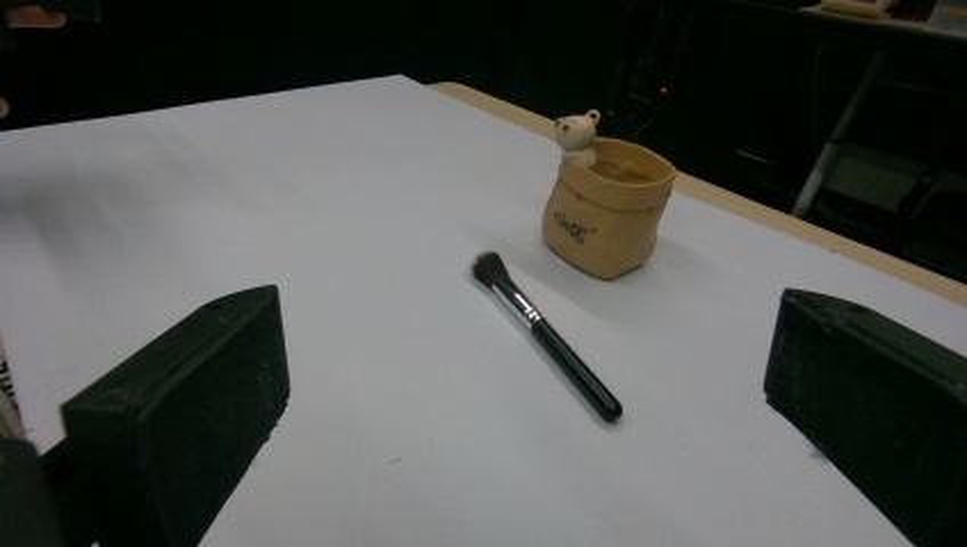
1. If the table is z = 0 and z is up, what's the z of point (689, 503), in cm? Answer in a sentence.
It's 0.0 centimetres up.
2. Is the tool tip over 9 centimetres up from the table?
yes
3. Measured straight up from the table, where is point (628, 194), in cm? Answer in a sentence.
Its height is 7.0 centimetres.
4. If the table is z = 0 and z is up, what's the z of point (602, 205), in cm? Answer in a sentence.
Its height is 5.8 centimetres.
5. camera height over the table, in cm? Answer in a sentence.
The camera is at 20.8 centimetres.
